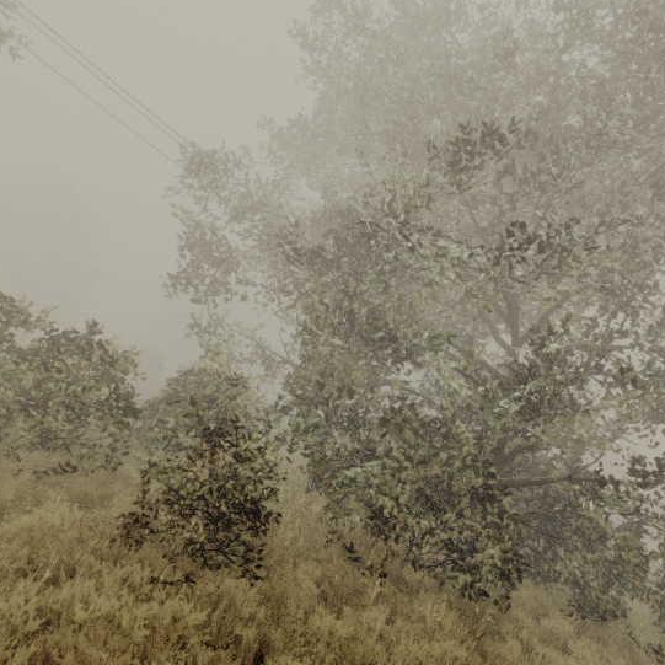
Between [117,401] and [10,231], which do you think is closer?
[117,401]

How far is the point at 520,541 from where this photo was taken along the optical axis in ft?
30.7

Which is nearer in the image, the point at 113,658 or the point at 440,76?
the point at 113,658

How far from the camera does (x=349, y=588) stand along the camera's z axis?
21.1ft

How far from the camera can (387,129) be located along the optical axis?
10231 mm

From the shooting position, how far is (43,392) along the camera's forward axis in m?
7.83

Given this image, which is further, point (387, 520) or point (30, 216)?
point (30, 216)

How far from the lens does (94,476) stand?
7445 millimetres

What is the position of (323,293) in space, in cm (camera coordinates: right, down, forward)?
(-17, -87, 840)

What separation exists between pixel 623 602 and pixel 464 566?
4681 millimetres

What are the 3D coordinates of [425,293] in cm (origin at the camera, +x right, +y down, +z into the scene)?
(206, -89, 851)

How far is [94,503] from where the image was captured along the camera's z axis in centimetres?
721

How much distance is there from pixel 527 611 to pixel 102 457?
10153mm

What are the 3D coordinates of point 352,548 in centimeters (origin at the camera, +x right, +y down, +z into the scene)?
(39, 408, 772)

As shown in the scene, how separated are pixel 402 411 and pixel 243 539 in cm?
413

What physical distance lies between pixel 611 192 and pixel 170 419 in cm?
1012

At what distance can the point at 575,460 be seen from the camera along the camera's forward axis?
9.77 metres

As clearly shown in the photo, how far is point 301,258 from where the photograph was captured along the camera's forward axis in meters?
8.53

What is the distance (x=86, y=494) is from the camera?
24.1ft

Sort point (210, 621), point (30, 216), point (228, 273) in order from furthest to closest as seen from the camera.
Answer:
point (30, 216)
point (228, 273)
point (210, 621)

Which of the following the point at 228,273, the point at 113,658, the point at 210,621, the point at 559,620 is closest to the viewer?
the point at 113,658
